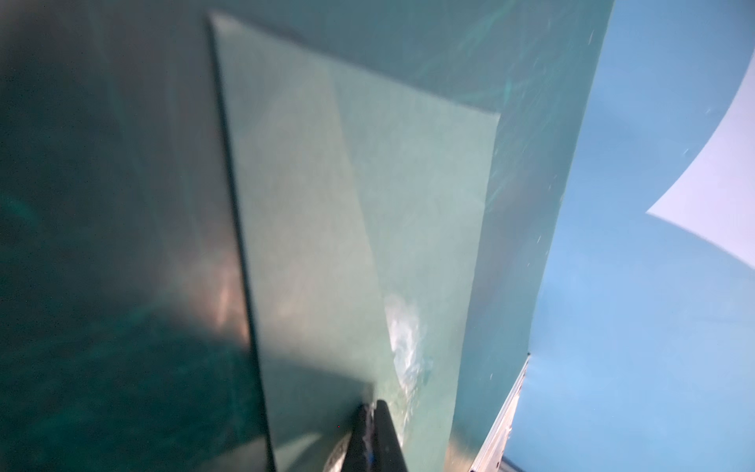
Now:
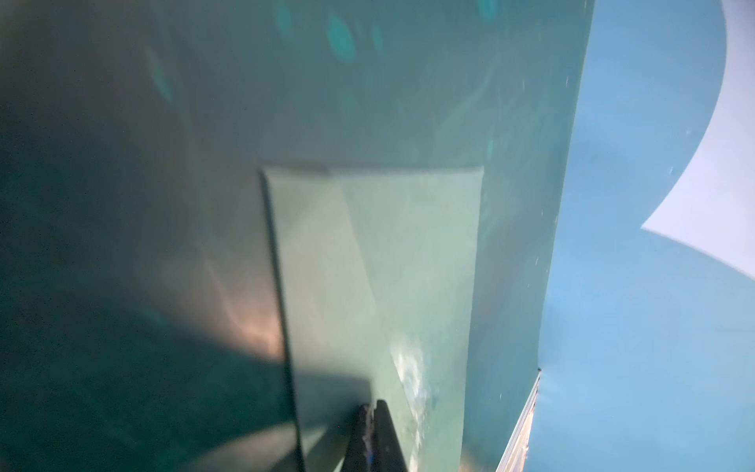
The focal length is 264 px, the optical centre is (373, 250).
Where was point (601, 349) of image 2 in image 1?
[592, 336]
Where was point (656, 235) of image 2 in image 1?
[661, 221]
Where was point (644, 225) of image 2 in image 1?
[650, 211]
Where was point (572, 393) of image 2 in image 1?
[559, 378]
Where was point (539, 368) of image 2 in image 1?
[529, 352]
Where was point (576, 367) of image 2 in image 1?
[566, 353]
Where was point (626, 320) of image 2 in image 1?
[620, 307]
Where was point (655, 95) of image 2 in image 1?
[678, 67]
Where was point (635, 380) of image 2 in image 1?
[623, 366]
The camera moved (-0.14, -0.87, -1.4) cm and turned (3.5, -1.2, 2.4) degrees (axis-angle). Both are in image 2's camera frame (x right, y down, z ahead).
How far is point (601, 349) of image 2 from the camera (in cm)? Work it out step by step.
Match in image 1: (592, 336)
Lens distortion: small
Without the rotation = (592, 336) rotated by (-3.5, 1.2, -2.4) degrees = (610, 346)
Disparity in x = 610 − 601 = 9 px, too small to triangulate
Depth by eye ≈ 36.1 cm
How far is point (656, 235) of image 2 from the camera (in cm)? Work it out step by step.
Match in image 1: (661, 221)
Lens distortion: small
Without the rotation = (661, 221) rotated by (-3.5, 1.2, -2.4) degrees = (670, 224)
Disparity in x = 670 − 656 = 14 px
Pixels from centre = 670 − 373 = 297 px
Depth = (focal length × move right − pixels from centre × move ahead) ÷ disparity = (264 × (-0.14) − 297 × (-1.4)) ÷ 14 = (-36.96 − (-415.8)) ÷ 14 = 378.84 ÷ 14 = 27.1 cm
